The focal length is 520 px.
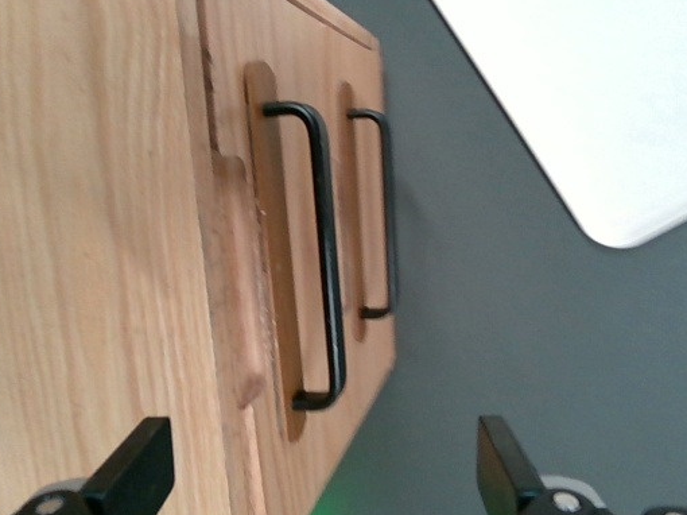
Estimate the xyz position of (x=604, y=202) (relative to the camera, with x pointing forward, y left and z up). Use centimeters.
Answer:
(46.7, -23.8, 5.0)

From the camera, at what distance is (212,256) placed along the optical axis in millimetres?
228

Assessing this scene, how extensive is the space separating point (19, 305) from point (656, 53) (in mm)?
503

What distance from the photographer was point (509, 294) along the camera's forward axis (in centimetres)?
51.7

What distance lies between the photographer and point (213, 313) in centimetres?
23.0

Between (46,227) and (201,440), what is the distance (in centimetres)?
12.4

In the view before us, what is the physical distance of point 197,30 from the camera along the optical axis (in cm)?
21.4

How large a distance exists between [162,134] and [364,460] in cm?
50.2

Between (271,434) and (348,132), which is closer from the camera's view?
(271,434)

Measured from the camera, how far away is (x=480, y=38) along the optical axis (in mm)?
473

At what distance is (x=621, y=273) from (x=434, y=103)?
0.24m

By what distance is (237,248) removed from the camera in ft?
0.82

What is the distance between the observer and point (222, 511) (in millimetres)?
248

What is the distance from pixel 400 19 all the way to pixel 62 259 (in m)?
0.39

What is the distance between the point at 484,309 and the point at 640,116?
22.7 centimetres

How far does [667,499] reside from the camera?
506 millimetres

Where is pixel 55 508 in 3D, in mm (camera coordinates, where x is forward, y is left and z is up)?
(98, 54, -47)

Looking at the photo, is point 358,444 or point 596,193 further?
point 358,444

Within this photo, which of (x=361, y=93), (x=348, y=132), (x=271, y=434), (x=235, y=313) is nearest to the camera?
(x=235, y=313)

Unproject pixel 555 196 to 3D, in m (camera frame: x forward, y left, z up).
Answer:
(0.482, -0.199, 0.058)

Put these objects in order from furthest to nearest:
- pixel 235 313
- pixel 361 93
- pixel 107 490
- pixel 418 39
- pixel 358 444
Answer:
pixel 358 444 → pixel 418 39 → pixel 361 93 → pixel 235 313 → pixel 107 490

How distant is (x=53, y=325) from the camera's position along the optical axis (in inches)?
10.21

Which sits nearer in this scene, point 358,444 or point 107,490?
point 107,490
